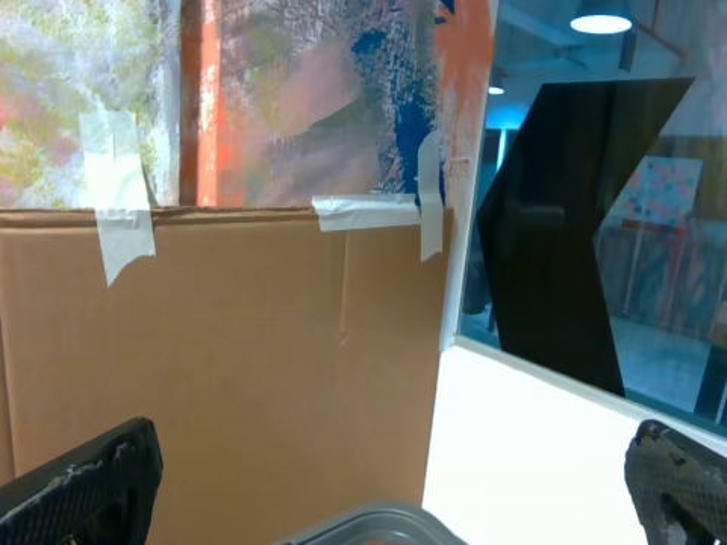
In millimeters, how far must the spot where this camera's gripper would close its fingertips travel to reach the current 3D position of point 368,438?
724

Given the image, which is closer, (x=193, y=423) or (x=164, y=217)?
(x=164, y=217)

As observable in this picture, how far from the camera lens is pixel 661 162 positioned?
0.596m

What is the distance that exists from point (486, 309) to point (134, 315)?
21.36 inches

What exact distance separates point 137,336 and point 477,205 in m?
0.552

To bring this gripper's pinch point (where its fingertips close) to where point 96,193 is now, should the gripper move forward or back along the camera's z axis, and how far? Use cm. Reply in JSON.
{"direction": "forward", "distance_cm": 37.5}

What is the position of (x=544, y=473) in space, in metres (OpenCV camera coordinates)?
(0.279, 0.309, 0.738)

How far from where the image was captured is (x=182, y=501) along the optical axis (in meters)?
0.594

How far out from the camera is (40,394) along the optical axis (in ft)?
1.549

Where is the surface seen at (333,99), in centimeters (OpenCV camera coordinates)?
(-3.5, -21.4, 61.1)

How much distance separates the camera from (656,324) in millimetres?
616

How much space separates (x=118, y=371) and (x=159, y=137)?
240mm

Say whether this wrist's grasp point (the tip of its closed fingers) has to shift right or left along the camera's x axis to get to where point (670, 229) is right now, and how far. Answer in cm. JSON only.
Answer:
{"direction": "right", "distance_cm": 38.1}

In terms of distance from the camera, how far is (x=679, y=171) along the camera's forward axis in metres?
0.580

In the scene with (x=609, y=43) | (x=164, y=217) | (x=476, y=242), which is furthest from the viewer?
(x=476, y=242)

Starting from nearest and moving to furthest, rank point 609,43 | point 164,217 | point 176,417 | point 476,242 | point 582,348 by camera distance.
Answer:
point 164,217 → point 176,417 → point 609,43 → point 582,348 → point 476,242

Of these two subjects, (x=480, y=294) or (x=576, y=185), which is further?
(x=480, y=294)

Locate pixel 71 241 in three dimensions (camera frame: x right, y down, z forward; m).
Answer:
(-0.265, -0.028, 0.461)

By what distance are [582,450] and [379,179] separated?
0.485 meters

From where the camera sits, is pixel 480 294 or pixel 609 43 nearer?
pixel 609 43

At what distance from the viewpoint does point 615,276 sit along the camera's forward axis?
2.136 ft

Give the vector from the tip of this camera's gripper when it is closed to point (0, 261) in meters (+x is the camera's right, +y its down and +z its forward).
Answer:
(-0.312, -0.044, 0.337)

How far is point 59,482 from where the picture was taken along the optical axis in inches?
2.92

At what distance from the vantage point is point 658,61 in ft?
1.929

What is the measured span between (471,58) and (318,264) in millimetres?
401

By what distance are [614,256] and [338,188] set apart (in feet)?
1.260

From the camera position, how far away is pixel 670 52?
577 millimetres
